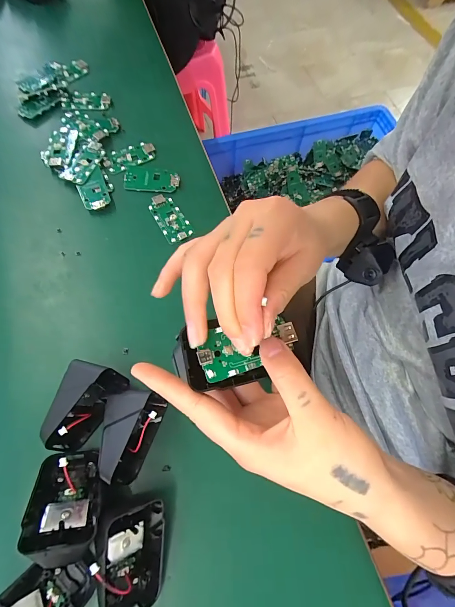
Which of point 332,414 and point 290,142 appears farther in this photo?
point 290,142

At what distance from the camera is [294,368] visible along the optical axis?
179 mm

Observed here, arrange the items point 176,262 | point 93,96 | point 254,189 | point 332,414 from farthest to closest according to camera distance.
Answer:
point 254,189 → point 93,96 → point 176,262 → point 332,414

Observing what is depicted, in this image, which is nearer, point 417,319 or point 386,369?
point 417,319

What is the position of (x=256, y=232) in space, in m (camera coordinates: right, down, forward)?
(0.016, -0.040, 0.176)

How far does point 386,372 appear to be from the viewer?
12.52 inches

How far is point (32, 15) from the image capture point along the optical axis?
50.9 centimetres

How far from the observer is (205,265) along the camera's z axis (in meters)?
0.19

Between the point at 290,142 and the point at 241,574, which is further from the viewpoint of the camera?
the point at 290,142

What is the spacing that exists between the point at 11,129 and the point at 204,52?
0.78m

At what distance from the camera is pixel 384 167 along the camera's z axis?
1.102 feet

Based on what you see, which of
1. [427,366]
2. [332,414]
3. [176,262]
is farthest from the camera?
[427,366]

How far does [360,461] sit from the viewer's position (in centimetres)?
16.8

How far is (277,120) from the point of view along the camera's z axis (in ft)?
5.46

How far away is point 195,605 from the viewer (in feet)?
0.75

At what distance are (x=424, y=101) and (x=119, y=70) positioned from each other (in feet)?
1.51

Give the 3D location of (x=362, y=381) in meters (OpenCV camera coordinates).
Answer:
(0.146, 0.084, 0.339)

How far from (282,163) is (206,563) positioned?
2.822ft

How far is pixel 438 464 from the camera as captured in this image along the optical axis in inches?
11.35

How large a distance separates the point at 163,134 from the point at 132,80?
129 millimetres

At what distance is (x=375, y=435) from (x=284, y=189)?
61.9cm

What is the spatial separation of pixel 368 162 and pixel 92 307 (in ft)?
1.13

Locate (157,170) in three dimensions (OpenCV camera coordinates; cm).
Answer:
(-8.4, -15.9, 37.6)
